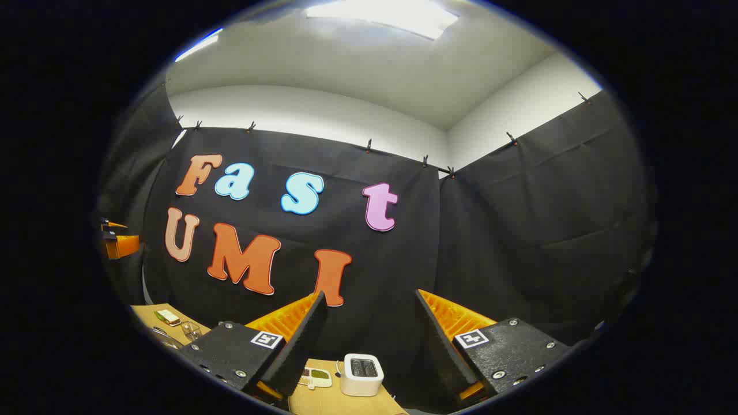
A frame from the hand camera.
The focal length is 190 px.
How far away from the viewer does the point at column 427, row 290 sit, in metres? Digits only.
0.817
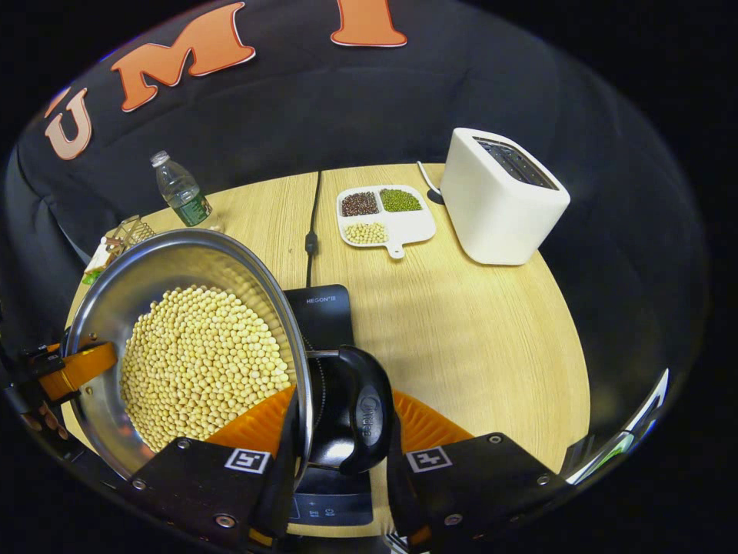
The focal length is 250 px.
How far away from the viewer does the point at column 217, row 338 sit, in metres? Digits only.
0.180
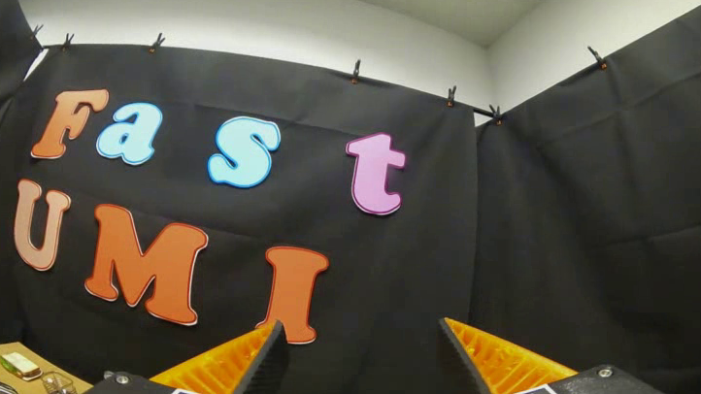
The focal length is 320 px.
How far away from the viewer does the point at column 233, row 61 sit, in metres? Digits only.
0.863
